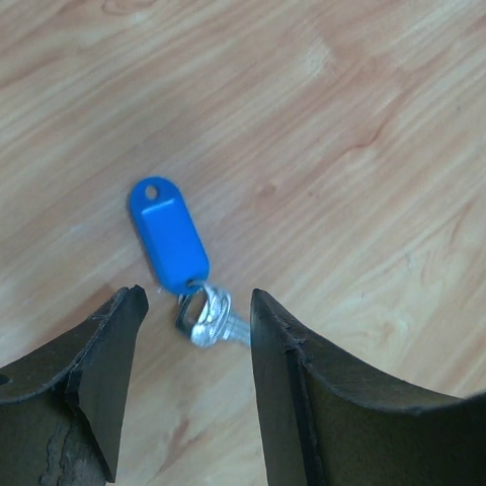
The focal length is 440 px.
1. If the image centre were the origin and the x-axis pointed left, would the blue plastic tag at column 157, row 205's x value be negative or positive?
positive
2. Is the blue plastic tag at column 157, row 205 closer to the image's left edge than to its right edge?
yes
